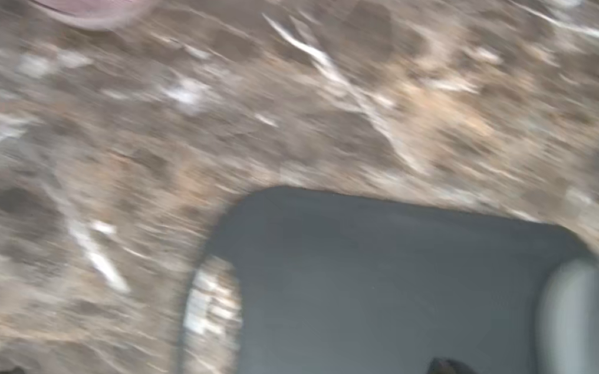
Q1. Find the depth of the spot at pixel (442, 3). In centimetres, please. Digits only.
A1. 38.7

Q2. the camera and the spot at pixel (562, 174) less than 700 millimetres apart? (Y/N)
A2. Y

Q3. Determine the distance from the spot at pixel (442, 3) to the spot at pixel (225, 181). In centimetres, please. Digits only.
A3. 25.6

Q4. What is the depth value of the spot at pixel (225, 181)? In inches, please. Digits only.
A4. 11.5

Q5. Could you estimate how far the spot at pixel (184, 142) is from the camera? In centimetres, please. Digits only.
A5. 29.0

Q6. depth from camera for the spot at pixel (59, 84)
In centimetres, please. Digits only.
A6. 26.9

